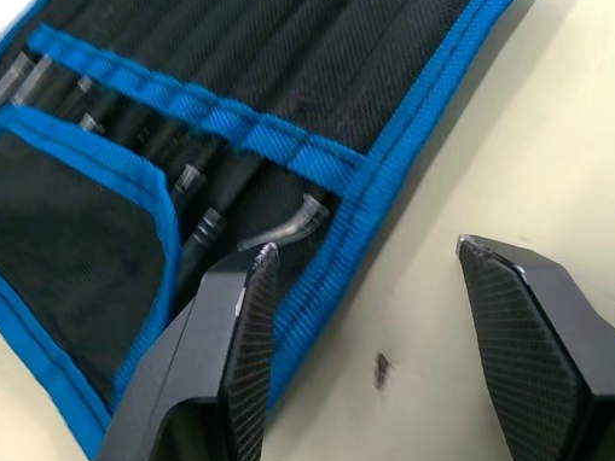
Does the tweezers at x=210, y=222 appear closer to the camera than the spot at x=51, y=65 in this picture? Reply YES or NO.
YES
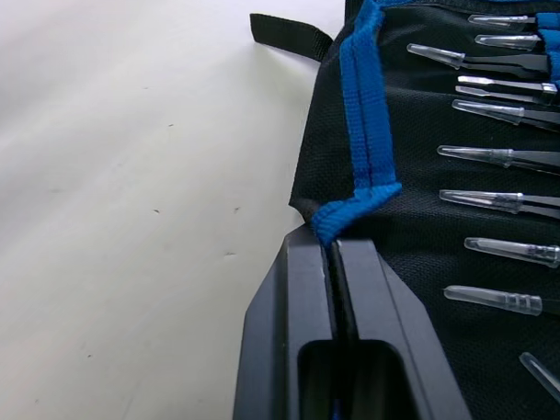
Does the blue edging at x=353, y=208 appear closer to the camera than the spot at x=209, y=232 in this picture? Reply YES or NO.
YES
